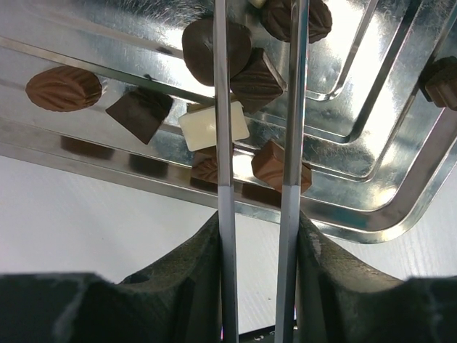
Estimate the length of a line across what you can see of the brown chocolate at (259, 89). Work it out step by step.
Physical size ≈ 2.2 cm
Edge pixels: (245, 67), (268, 102)
Size in the image = √((268 − 245)² + (102 − 67)²) = 42 px
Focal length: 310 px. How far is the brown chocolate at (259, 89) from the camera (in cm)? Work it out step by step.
Depth = focal length × physical size ÷ size in the image = 310 × 2.2 ÷ 42 = 16.2 cm
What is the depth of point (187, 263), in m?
0.09
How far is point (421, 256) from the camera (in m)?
0.24
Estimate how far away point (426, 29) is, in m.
0.17
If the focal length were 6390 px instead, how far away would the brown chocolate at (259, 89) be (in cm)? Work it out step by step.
Depth = focal length × physical size ÷ size in the image = 6390 × 2.2 ÷ 42 = 334.7 cm
